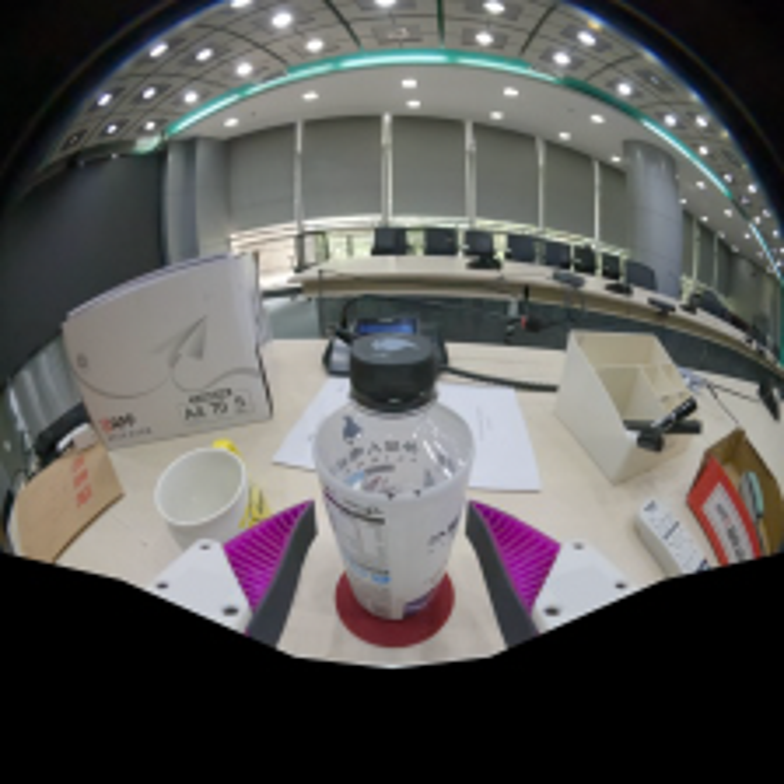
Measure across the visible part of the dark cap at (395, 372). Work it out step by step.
Actual size ≈ 2.9 cm
Edges: (351, 372), (435, 372)
Size in pixels = 435 − 351 = 84 px
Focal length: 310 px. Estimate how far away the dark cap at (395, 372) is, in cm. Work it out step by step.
Depth = focal length × actual size / size in pixels = 310 × 2.9 / 84 = 10.7 cm
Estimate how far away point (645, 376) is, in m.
0.308
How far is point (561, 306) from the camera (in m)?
1.477
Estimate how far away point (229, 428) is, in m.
0.374
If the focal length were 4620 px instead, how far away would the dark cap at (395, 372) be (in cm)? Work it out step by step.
Depth = focal length × actual size / size in pixels = 4620 × 2.9 / 84 = 159.5 cm
